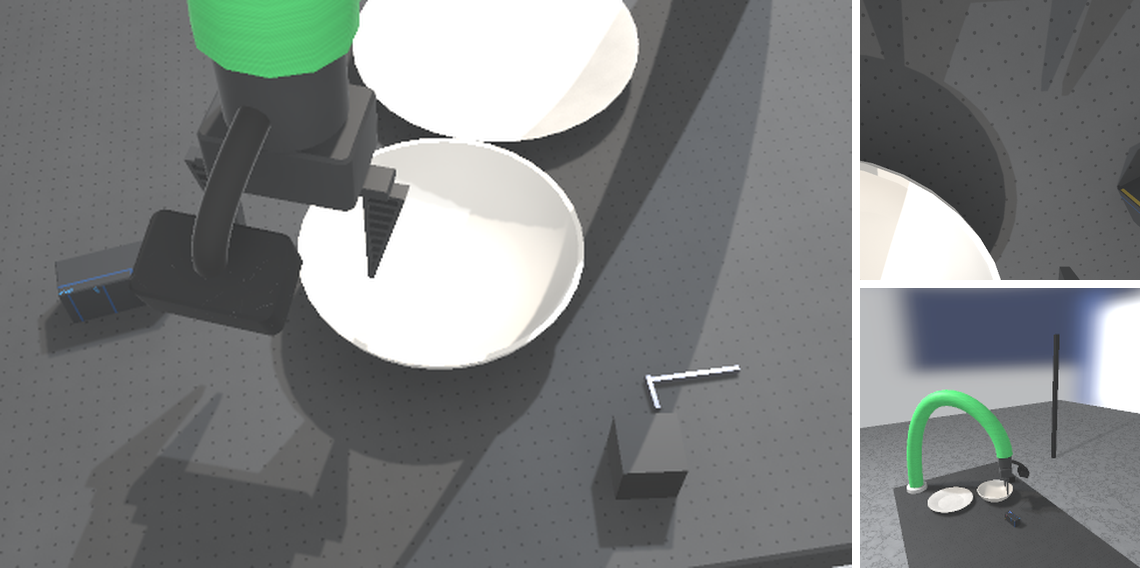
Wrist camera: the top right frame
So how far is the spot at pixel (1037,74) from the spot at pixel (1079,205)? [cm] Answer: 7.7
distance from camera to the spot at pixel (904,168)? [cm] Answer: 13.3
How far away does the spot at pixel (993,25) sit from the point where this was shot? [cm] Answer: 11.8
What's the 3D distance the spot at pixel (896,25) to the spot at pixel (909,147)? [cm] Answer: 5.8
